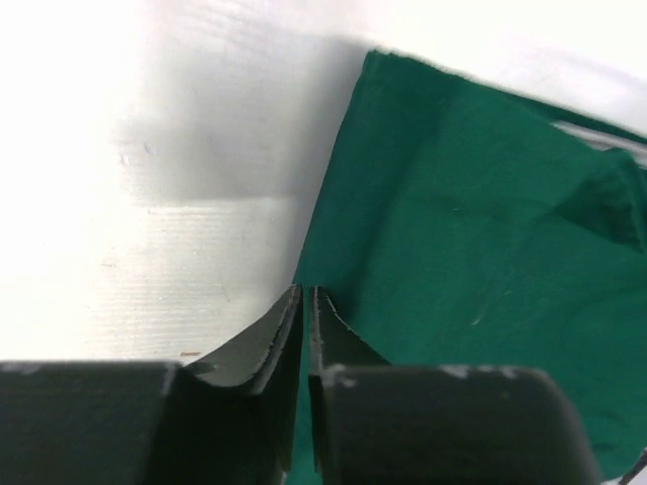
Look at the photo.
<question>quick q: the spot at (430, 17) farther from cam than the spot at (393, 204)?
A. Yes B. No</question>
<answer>B</answer>
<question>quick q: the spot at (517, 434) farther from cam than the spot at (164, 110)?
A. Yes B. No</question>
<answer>B</answer>
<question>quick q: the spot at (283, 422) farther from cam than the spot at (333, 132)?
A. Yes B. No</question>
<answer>B</answer>
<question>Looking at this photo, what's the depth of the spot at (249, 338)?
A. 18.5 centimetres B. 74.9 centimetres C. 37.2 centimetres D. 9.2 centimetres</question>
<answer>D</answer>
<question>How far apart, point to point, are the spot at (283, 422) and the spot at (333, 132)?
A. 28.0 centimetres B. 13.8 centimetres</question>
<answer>B</answer>
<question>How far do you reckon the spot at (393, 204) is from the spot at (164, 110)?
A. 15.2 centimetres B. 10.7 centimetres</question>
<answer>B</answer>
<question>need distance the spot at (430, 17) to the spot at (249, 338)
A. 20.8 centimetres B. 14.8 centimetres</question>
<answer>B</answer>
